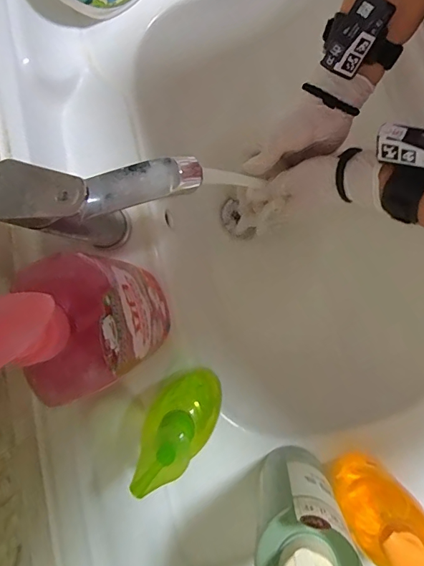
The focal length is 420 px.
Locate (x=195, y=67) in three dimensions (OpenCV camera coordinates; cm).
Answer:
(-1.9, -29.5, 52.4)

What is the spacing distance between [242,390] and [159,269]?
0.529 feet

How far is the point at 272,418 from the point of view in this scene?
0.478 metres

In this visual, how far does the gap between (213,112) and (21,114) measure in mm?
237

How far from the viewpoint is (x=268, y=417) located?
480mm

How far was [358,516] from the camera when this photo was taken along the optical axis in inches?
16.35

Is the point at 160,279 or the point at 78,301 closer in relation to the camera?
the point at 78,301

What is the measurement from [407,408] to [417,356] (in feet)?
0.175

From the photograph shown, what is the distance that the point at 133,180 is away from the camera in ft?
1.144

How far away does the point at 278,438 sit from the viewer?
1.539 feet

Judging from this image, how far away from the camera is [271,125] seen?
542 mm

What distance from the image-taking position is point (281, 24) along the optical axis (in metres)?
0.498

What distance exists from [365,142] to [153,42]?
0.984 ft

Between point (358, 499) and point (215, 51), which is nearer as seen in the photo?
point (358, 499)

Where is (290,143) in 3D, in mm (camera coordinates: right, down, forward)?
(85, -153, 420)

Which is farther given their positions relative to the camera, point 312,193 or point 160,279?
point 160,279

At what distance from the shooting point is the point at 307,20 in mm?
489

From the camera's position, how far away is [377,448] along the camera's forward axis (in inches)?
17.85

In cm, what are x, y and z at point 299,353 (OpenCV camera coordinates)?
(10.3, 6.9, 49.5)

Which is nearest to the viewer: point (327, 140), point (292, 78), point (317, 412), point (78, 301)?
point (78, 301)

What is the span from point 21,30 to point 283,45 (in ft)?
1.027

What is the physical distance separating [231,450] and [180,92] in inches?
17.08

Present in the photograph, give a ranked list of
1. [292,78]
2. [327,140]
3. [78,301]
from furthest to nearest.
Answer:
[292,78]
[327,140]
[78,301]
